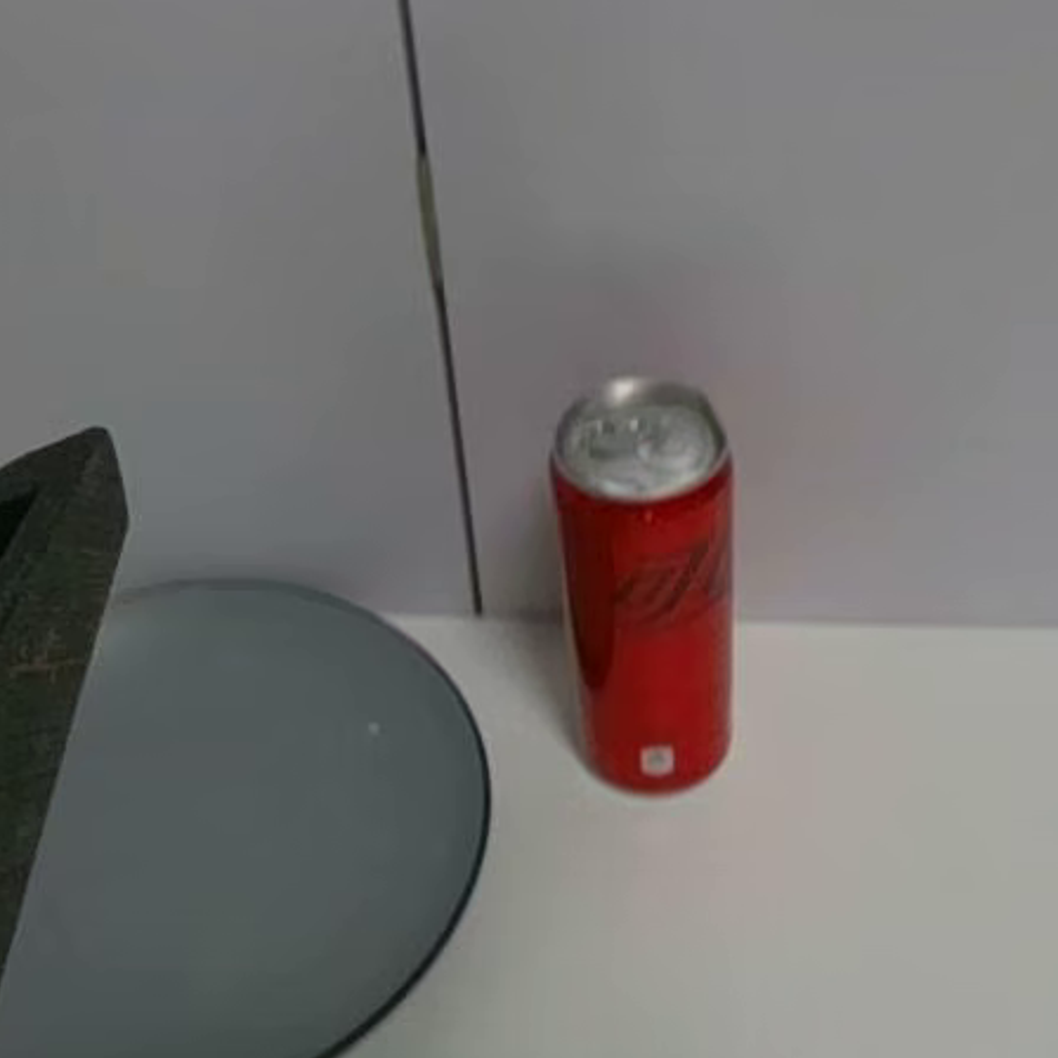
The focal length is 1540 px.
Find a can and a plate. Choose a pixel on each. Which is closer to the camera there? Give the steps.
Can: pixel (645, 586), depth ≈ 48.2 cm
Plate: pixel (249, 841), depth ≈ 55.1 cm
Compare the depths: 48.2 < 55.1
Answer: can
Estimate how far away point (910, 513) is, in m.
0.57
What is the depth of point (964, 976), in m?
0.50
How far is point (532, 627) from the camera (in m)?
0.63
